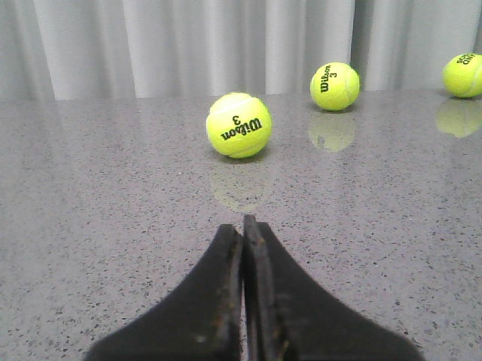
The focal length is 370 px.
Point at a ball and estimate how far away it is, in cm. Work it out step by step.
Pixel: (335, 82)
Edges: (310, 86), (359, 86)
Size in the image = 359 - 310 = 49 px
Physical size: about 6.7 cm
Depth = focal length * physical size / size in the image = 370 * 6.7 / 49 = 50.6 cm
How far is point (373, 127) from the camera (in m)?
0.468
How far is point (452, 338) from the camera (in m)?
0.181
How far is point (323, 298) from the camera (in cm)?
7.5
